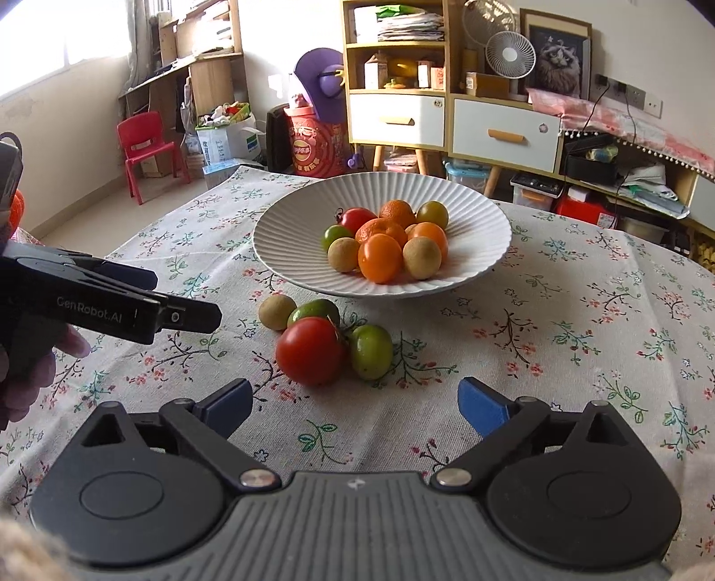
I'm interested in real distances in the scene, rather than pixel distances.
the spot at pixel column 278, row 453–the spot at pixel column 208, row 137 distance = 168.2 centimeters
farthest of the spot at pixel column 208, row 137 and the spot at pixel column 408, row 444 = the spot at pixel column 208, row 137
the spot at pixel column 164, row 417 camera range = 7.4 centimeters
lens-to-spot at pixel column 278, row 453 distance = 16.1 centimeters
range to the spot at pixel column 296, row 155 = 137.7 centimeters
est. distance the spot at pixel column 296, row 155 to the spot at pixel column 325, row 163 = 14.1 centimeters
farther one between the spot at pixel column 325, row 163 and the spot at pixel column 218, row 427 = the spot at pixel column 325, row 163
